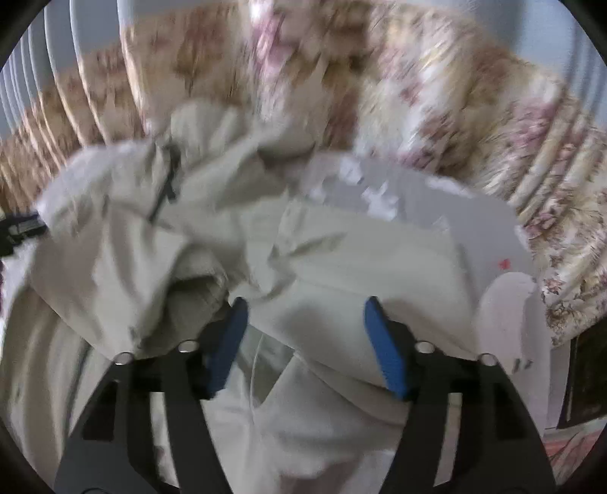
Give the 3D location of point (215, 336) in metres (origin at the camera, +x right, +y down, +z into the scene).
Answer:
(-0.034, 0.035, 0.080)

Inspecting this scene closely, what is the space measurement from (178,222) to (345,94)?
35.6 cm

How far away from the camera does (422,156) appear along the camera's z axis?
33.2cm

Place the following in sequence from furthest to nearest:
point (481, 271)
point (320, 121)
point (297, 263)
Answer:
1. point (320, 121)
2. point (481, 271)
3. point (297, 263)

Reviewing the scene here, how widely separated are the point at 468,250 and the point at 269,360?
0.779 ft

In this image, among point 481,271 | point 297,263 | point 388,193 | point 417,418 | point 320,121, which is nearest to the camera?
point 417,418

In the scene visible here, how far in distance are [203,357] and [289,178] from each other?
237mm

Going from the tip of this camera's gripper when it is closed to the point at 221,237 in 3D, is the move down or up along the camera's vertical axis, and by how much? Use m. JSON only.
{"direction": "up", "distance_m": 0.042}

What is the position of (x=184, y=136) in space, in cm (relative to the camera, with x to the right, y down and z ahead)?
(-15.0, -13.5, 24.5)

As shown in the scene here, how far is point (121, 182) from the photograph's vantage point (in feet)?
0.818

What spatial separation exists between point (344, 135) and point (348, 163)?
178 millimetres

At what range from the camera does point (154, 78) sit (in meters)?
0.269

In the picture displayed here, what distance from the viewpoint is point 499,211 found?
26.8cm

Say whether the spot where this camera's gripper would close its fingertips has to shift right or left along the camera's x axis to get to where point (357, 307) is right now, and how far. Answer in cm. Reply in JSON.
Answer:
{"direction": "right", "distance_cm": 3.3}

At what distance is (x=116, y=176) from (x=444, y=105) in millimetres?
492

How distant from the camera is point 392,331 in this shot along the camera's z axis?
0.284ft

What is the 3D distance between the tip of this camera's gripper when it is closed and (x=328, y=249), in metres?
0.051

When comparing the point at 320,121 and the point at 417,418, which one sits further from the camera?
the point at 320,121

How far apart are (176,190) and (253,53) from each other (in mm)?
264

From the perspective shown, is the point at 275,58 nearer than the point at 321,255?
No

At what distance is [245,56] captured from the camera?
1.014 feet

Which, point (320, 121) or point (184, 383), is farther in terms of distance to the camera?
point (320, 121)

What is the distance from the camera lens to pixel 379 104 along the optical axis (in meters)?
0.339

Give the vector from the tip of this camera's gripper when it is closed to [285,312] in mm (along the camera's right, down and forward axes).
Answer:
(-12, 6, 13)

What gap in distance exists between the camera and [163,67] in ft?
0.863

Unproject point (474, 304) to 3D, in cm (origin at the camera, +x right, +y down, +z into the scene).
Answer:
(17.2, 6.1, 18.4)

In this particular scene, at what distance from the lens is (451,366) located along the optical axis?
62 mm
